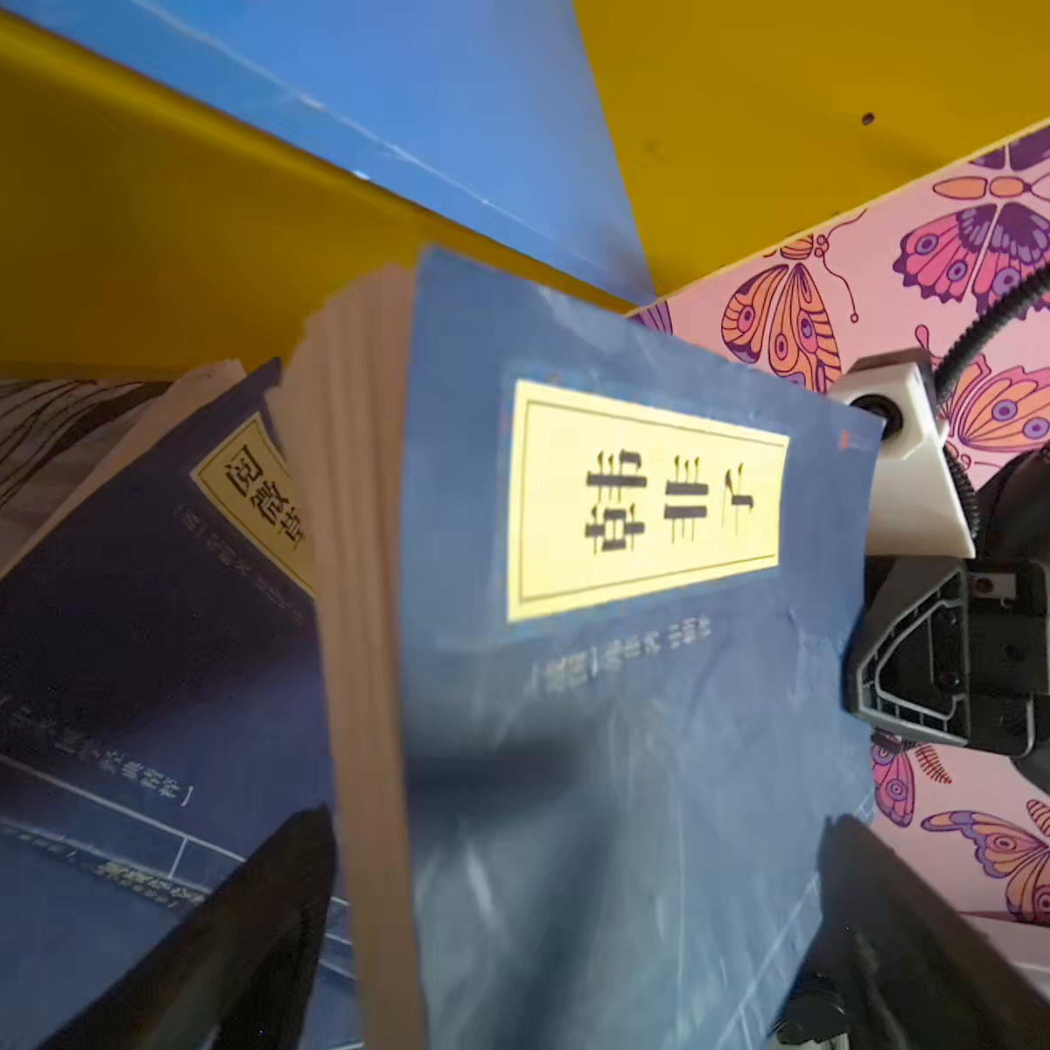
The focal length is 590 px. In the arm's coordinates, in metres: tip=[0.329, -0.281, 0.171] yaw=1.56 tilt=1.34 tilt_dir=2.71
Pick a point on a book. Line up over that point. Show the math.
Book: at (586, 508)
Spot straight below the gripper: (131, 899)
Error right in the picture ~ -0.024 m (measured in the arm's xy plane; from this camera angle, the point appears right of the landing spot)
Error up in the picture ~ 0.042 m
Picture right, in the arm's axes = (cos(yaw), sin(yaw)) = (cos(1.56), sin(1.56)) = (0.011, 1.000)
Picture up, in the arm's axes = (-sin(yaw), cos(yaw)) = (-1.000, 0.011)
Move = error right * picture right + error up * picture up = -0.024 * (0.011, 1.000) + 0.042 * (-1.000, 0.011) = (-0.042, -0.024) m
Target = tip + move = (0.329, -0.281) + (-0.042, -0.024) = (0.287, -0.305) m
Length of the move = sqrt((-0.042)**2 + (-0.024)**2) = 0.048 m
Lined up to begin with (within 0.02 m)? 0.048 >= 0.02, so no
